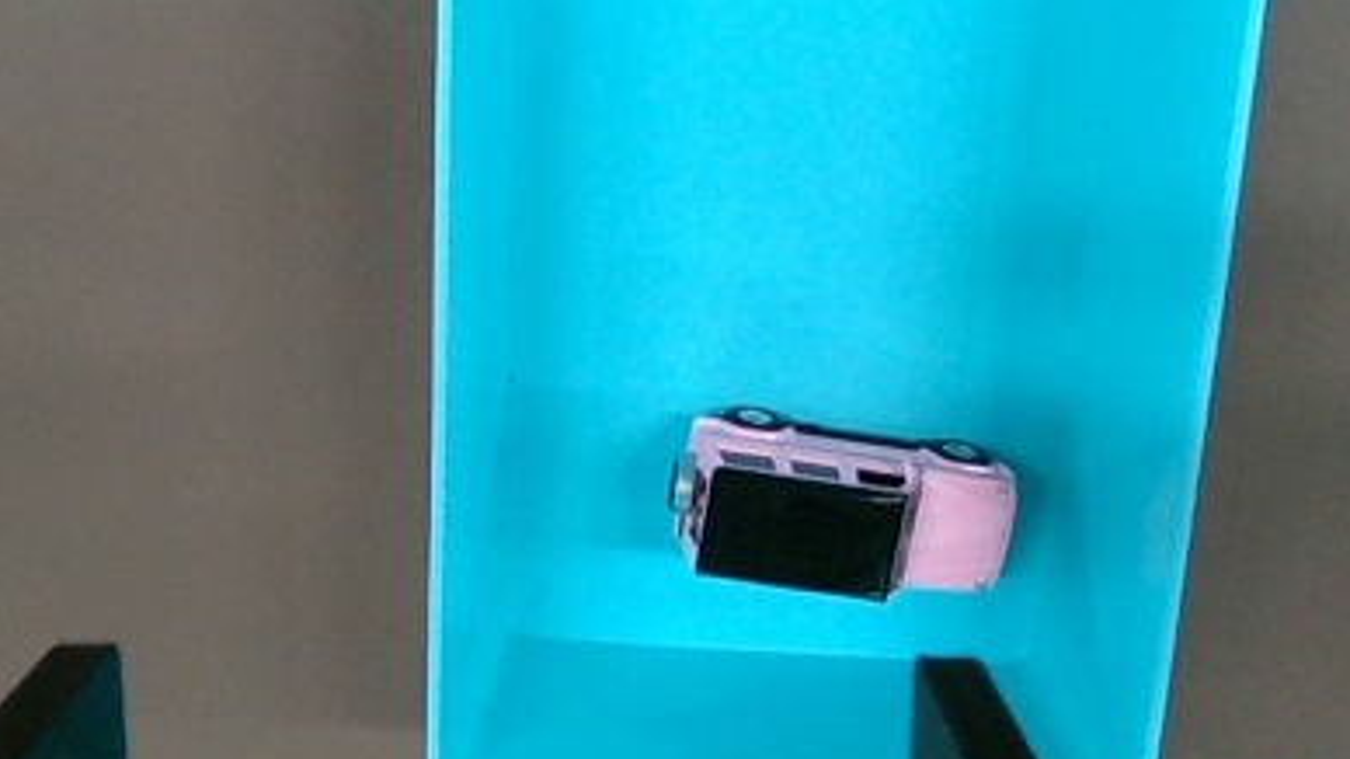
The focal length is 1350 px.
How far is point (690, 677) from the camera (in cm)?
52.5
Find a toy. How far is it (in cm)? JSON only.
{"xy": [791, 503], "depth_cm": 47.4}
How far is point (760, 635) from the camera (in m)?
0.54
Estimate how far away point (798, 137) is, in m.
0.50
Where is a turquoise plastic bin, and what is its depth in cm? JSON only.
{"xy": [854, 137], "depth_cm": 49.8}
